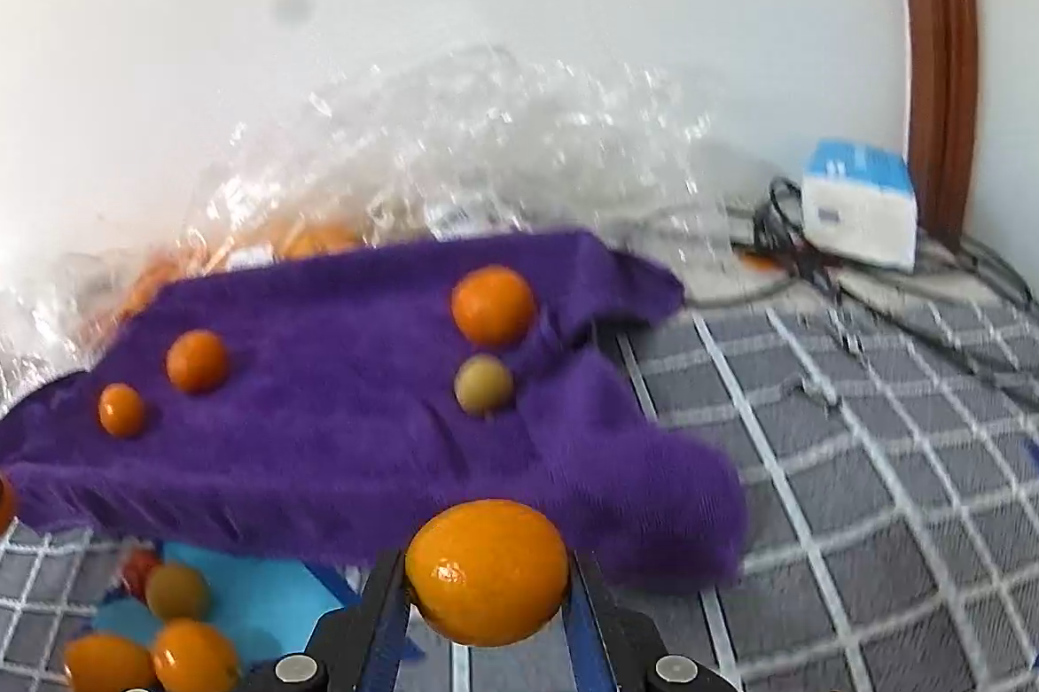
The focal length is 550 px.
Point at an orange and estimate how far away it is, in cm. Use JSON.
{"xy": [487, 569], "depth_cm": 10.0}
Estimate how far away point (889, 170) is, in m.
0.289
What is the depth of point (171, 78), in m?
0.375
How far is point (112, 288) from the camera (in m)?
0.383
